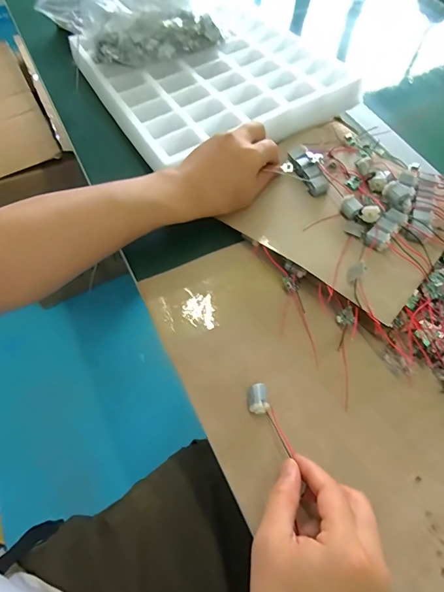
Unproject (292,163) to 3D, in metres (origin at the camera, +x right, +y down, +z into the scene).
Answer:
(0.089, -0.167, 0.474)

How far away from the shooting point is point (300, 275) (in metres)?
0.41

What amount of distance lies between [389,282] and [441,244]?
9.0cm

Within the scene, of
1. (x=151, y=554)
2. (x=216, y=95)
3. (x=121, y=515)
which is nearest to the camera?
(x=151, y=554)

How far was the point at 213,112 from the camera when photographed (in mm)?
493

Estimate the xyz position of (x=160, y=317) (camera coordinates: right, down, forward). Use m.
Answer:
(-0.064, 0.023, 0.394)

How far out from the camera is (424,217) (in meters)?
0.42

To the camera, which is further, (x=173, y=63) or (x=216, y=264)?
(x=173, y=63)

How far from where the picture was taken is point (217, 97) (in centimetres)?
50.7

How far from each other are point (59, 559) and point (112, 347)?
2.653ft

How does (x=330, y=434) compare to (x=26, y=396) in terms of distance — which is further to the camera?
(x=26, y=396)

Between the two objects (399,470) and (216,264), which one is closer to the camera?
(399,470)

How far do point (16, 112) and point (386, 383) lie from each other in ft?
3.62

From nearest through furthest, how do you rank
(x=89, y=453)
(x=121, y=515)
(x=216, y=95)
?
(x=121, y=515), (x=216, y=95), (x=89, y=453)

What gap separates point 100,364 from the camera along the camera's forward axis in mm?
1152

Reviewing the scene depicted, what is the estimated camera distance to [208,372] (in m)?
0.37

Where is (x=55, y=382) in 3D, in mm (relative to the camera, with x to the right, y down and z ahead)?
(-497, 258, 1123)

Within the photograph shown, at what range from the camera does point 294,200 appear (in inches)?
17.42

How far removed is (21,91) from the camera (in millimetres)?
1010

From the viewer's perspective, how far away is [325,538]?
9.51 inches

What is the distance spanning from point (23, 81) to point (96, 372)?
84.2 cm

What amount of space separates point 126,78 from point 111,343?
0.81m

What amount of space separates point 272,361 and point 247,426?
6.8 centimetres
